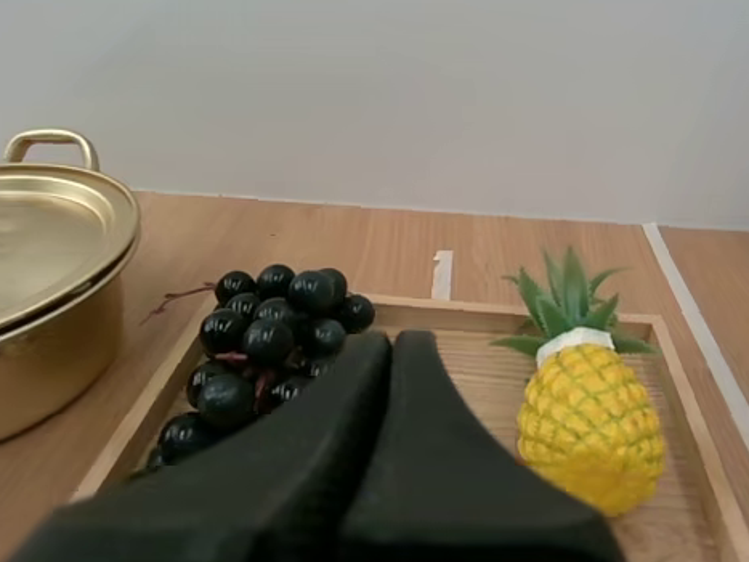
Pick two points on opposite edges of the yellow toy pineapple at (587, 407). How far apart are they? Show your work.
Actual span: about 12.5 cm
Edges: (555, 263), (612, 514)
Span in the image = sqrt((612 - 555)^2 + (514 - 263)^2) = 257 px
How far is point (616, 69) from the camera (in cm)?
45.4
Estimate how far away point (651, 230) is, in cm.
50.4
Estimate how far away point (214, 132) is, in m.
0.486
